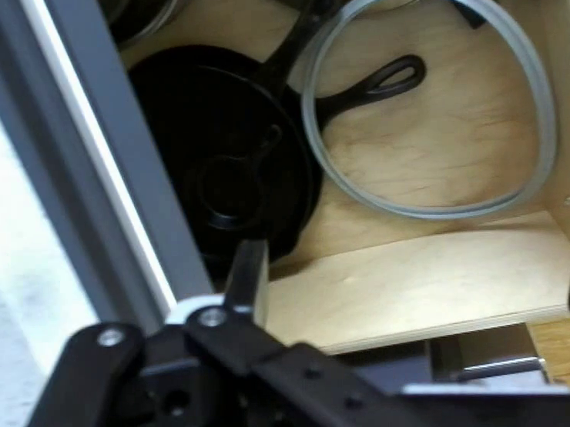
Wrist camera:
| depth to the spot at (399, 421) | 7.8 cm. |
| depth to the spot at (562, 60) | 43.9 cm. |
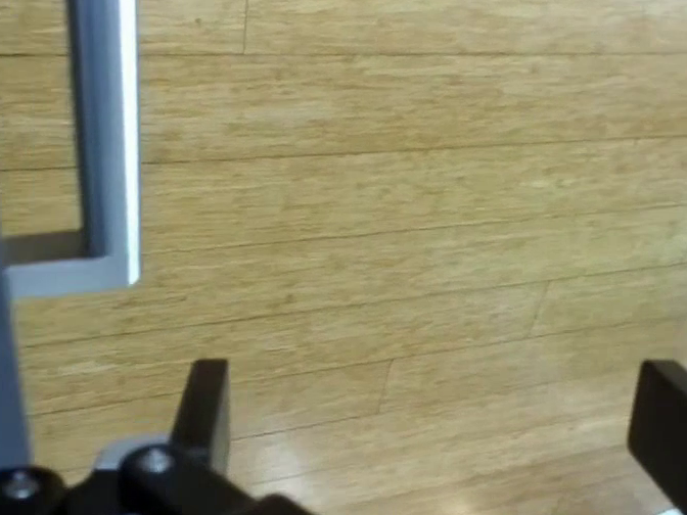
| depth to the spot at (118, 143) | 19.0 cm. |
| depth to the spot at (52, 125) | 86.7 cm. |
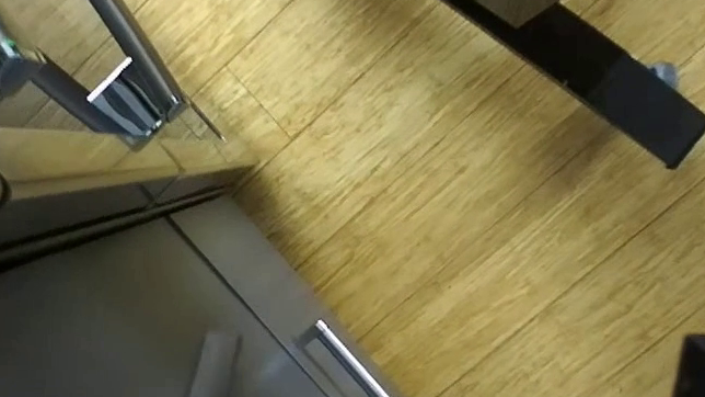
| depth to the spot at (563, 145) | 113.8 cm. |
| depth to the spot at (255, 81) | 113.7 cm. |
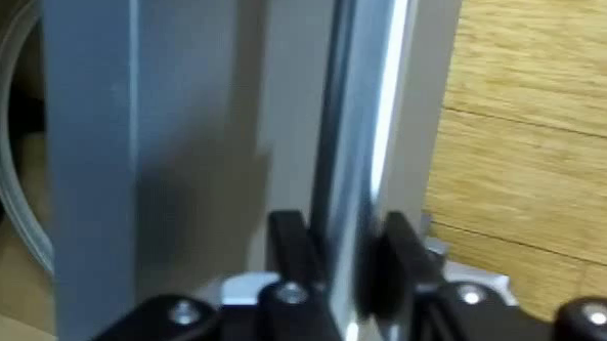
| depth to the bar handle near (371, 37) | 14.3 cm. |
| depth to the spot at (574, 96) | 81.7 cm. |
